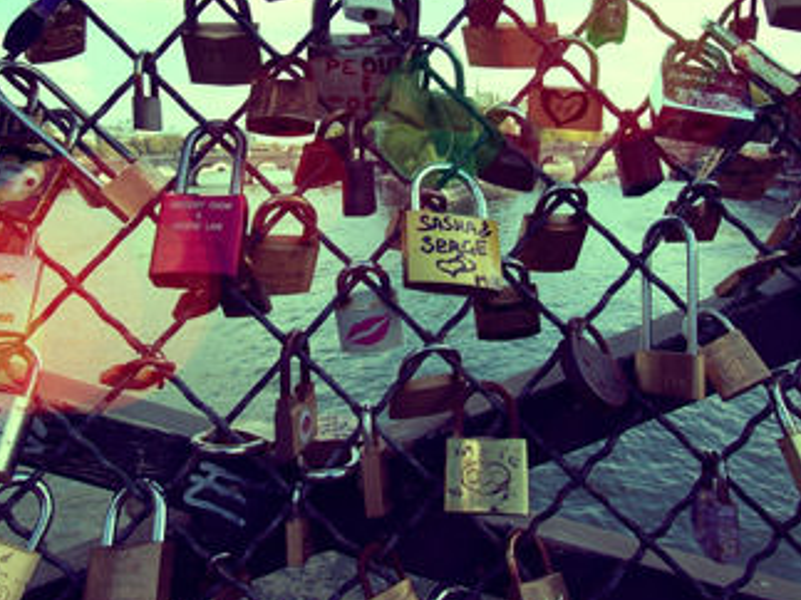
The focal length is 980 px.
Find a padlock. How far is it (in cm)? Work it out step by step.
Location: (663, 360)
Edge pixels: (670, 219), (670, 397)
Span in the image = 397 - 219 = 178 px
Physical span ≈ 7.9 cm
Distance from the camera = focal length × physical span / span in the image = 980 × 7.9 / 178 = 43.5 cm
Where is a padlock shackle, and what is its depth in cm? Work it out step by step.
Location: (648, 286)
Edge pixels: (670, 216), (685, 353)
Span in the image = √((685 - 670)² + (353 - 216)²) = 138 px
Physical span ≈ 6.2 cm
Distance from the camera = focal length × physical span / span in the image = 980 × 6.2 / 138 = 44.0 cm
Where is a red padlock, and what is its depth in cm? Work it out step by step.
Location: (202, 219)
Edge pixels: (184, 286), (226, 122)
Span in the image = √((226 - 184)² + (286 - 122)²) = 169 px
Physical span ≈ 6.7 cm
Distance from the camera = focal length × physical span / span in the image = 980 × 6.7 / 169 = 38.9 cm
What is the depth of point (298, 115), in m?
0.42
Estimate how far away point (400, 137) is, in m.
0.43
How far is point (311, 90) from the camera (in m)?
0.43
